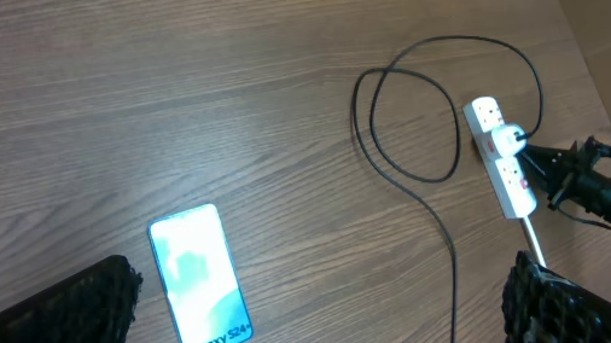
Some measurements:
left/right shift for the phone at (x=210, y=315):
left by 12.7 cm
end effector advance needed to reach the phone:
23.0 cm
